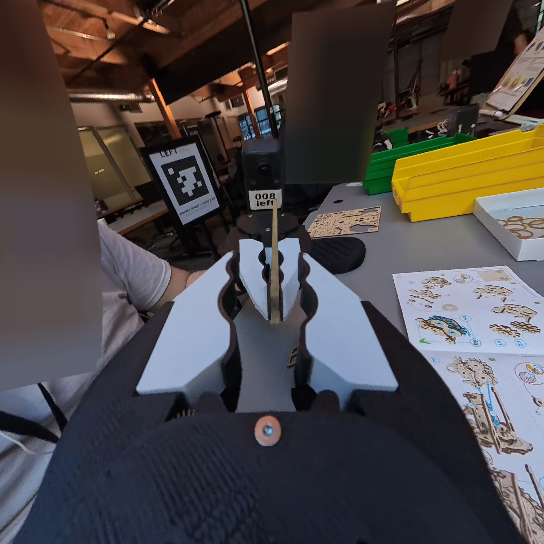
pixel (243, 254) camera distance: 22.5 centimetres
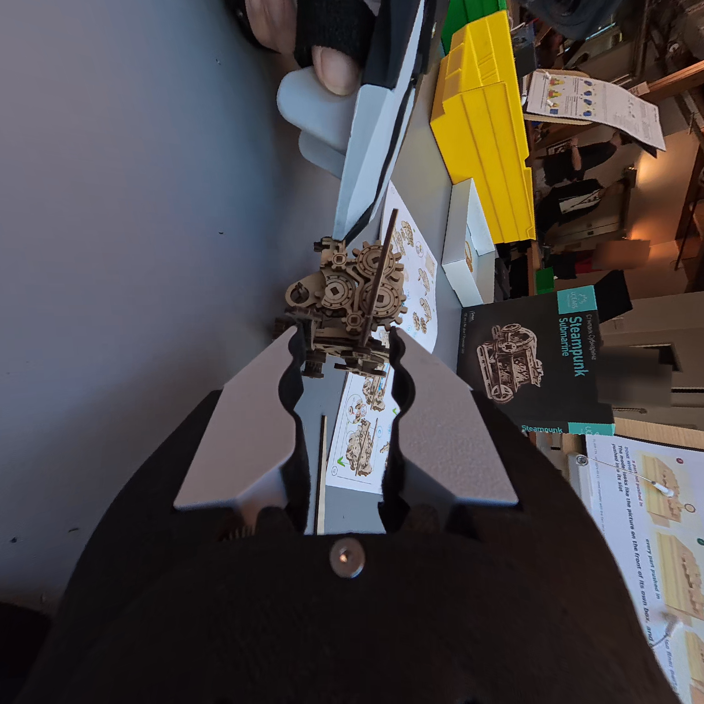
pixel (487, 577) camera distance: 4.8 centimetres
